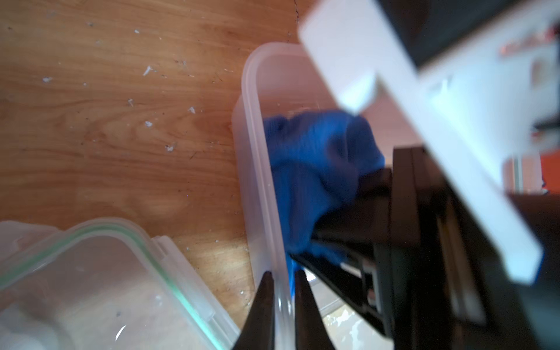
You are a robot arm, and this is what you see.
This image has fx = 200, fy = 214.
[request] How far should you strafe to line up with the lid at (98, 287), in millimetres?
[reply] Left: 100 mm.
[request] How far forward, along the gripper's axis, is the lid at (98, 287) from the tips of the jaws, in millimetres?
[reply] About 5 mm.
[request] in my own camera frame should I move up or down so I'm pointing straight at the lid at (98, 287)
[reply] Down.
